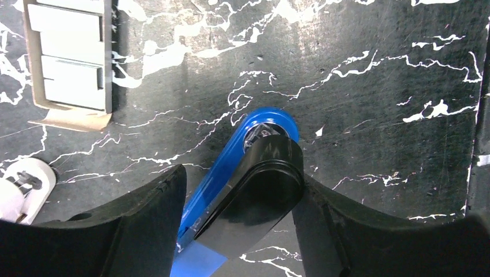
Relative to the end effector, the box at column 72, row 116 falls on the left.
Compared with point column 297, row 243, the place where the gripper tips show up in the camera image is higher.
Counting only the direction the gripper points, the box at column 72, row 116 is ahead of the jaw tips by 2 cm.
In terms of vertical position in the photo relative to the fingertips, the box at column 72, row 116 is further up.
